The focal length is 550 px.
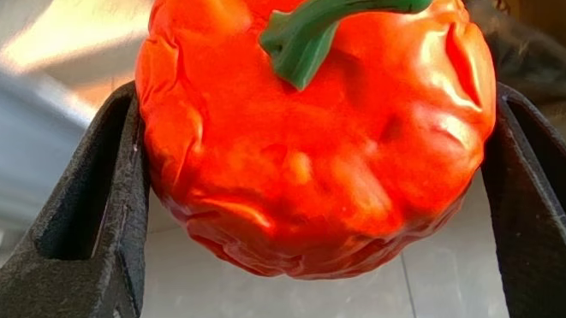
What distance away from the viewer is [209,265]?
1178 mm

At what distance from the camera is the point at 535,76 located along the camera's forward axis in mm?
865

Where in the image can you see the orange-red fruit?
(312, 103)

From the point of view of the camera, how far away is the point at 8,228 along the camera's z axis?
0.313 metres

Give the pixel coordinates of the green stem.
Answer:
(333,16)

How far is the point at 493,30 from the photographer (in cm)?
83.5
